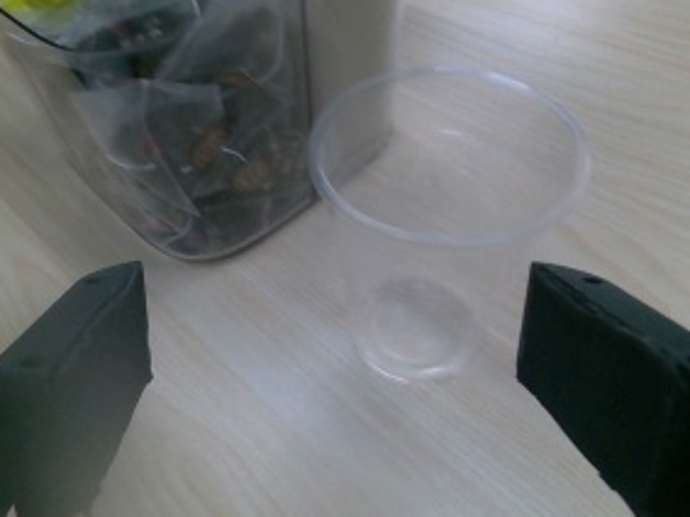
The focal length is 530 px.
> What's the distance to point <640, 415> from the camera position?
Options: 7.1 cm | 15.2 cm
7.1 cm
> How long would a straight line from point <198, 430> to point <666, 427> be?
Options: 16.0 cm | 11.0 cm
16.0 cm
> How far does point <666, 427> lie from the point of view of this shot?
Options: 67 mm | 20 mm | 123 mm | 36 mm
67 mm
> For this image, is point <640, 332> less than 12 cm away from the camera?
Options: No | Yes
Yes
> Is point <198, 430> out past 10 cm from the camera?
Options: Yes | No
Yes
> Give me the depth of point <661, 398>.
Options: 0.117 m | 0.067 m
0.067 m
